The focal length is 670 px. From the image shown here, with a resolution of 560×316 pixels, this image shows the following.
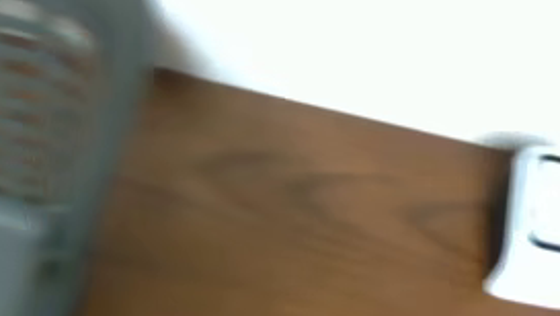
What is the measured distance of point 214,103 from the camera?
64.8 cm

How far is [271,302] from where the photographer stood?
54.9 centimetres

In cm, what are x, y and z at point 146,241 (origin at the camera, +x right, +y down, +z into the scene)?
(-11.1, 7.0, 55.6)

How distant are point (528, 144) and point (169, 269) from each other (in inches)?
14.96

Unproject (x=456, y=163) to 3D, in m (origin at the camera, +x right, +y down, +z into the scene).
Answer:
(0.177, 0.006, 0.668)

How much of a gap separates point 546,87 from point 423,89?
11.0cm

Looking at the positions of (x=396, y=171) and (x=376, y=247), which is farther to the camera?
(x=396, y=171)

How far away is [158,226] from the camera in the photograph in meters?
0.565

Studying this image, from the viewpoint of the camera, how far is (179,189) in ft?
1.933

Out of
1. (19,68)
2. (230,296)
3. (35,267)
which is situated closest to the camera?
(19,68)

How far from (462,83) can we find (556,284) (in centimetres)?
19.7

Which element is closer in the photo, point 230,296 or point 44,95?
point 44,95

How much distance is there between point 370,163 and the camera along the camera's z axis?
64.7 centimetres

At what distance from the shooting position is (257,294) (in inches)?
21.64

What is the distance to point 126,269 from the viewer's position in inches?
21.20

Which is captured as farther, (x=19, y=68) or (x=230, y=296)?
(x=230, y=296)

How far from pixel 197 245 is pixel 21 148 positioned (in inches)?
6.94

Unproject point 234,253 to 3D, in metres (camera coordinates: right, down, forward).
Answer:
(-0.038, 0.082, 0.566)

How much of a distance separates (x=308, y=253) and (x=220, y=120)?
6.13 inches

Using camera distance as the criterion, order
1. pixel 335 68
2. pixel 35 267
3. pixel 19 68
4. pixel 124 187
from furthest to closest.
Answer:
pixel 335 68, pixel 124 187, pixel 35 267, pixel 19 68

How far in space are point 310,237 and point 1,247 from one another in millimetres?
253

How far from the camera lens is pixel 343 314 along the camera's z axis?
55.4cm

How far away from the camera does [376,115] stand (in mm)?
668
